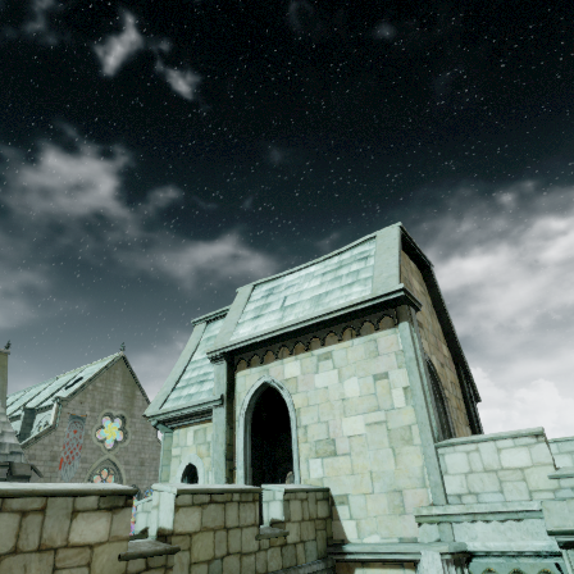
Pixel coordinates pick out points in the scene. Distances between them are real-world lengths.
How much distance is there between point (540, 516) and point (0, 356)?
1300 inches

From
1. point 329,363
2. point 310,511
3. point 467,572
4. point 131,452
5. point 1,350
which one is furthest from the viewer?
point 131,452

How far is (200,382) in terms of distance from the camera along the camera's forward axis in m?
14.5

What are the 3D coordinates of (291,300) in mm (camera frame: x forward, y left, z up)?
(13143, -154, -500)

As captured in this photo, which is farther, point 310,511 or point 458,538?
point 310,511

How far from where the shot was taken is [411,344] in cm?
1031

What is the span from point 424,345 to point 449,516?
15.9 ft

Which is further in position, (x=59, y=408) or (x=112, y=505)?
(x=59, y=408)

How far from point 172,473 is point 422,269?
36.5 ft

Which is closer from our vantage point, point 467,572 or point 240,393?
point 467,572

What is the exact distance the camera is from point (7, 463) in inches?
783

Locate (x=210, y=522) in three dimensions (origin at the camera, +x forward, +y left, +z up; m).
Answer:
(6.97, 1.30, -4.05)

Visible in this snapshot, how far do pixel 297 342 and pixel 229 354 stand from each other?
248 cm

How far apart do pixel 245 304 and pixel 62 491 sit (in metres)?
9.85

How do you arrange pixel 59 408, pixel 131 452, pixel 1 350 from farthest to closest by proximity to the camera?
pixel 131 452
pixel 59 408
pixel 1 350

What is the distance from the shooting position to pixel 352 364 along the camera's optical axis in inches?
437

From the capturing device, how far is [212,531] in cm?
694

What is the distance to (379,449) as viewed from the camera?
985 centimetres

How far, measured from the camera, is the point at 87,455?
38.8 metres

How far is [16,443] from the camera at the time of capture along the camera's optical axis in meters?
21.0

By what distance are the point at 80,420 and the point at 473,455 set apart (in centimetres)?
3984

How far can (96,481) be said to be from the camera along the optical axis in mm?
50423

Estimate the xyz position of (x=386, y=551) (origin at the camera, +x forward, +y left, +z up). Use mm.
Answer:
(8670, -2126, -5692)
